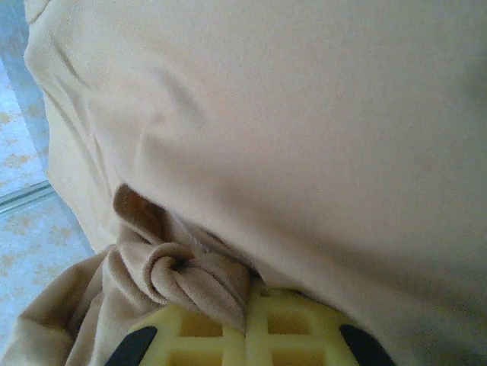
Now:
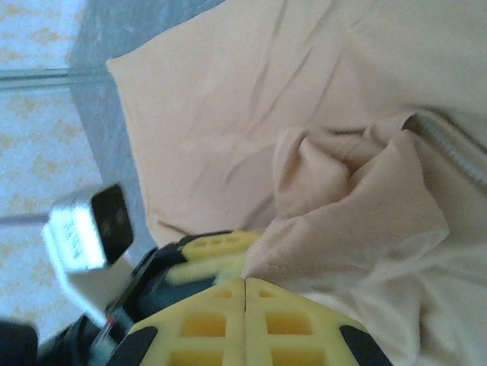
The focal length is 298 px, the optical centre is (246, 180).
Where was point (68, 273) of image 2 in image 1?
out of view
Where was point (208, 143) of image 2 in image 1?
[109, 232]
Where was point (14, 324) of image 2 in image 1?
out of view
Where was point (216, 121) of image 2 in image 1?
[101, 211]
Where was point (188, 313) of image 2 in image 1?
on the gripper
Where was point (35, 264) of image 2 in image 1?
out of view
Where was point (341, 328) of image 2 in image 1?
on the gripper
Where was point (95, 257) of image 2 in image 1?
out of view
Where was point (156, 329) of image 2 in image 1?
on the gripper
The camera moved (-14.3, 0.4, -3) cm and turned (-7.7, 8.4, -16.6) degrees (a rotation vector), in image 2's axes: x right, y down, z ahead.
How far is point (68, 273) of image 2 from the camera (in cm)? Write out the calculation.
Match in image 1: out of view, so can't triangulate
Depth ~ 16.5 cm
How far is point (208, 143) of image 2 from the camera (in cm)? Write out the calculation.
Match in image 1: (109, 232)
Lens distortion: small
Without the rotation = (109, 232) rotated by (7.7, -8.4, 16.6) degrees = (49, 144)
Parallax in x = 49 - 208 = -159 px
Pixels from centre = 49 - 246 = -197 px
Depth = (focal length * move right - pixels from centre * move ahead) / parallax = (298 * (-14.3) - (-197) * (-3)) / (-159) = (-4261.4 - 591) / (-159) = -4852.4 / (-159) = 30.5 cm
